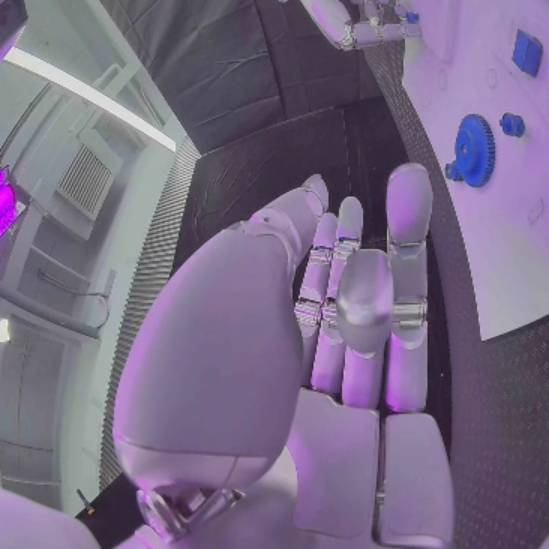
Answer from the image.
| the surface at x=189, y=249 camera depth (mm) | 1053 |
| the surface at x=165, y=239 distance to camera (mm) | 1170 |
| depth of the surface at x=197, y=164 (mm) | 1320 |
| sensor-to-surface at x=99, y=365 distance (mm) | 1047 |
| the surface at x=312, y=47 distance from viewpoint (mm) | 775 |
